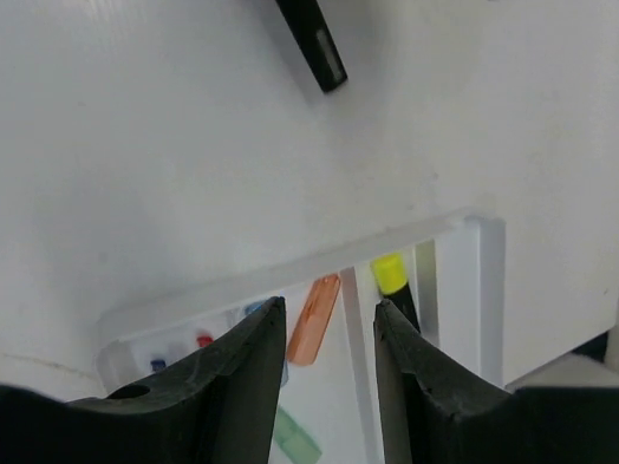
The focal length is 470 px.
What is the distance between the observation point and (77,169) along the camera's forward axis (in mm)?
309

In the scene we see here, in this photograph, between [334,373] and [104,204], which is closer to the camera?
[104,204]

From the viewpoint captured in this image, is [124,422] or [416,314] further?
[416,314]

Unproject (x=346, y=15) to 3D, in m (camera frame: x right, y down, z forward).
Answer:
(0.028, -0.160, 0.347)

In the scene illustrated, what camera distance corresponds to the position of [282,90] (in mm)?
345

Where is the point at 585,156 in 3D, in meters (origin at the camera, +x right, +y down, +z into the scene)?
(0.305, -0.084, 0.490)

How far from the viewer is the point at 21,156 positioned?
296 millimetres

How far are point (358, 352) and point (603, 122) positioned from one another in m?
0.37

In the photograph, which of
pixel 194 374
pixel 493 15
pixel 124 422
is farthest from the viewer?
pixel 493 15

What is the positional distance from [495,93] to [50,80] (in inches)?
13.89

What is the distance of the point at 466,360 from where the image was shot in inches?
19.75

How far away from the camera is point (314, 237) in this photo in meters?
0.39

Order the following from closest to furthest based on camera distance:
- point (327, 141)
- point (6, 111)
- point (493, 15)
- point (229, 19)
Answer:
point (6, 111) → point (229, 19) → point (327, 141) → point (493, 15)

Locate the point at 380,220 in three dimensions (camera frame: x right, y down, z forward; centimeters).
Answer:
(6.4, -1.0, 41.0)

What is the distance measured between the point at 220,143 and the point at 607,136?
1.407 feet

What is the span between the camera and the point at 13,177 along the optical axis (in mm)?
297

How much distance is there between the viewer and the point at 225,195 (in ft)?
1.15

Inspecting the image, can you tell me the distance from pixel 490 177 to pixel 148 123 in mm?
312

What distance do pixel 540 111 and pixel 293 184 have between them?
26.7 cm

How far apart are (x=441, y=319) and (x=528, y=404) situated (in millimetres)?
460

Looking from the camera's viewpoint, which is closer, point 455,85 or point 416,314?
point 455,85

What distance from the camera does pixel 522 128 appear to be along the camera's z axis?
444 mm

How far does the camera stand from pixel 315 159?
14.56 inches
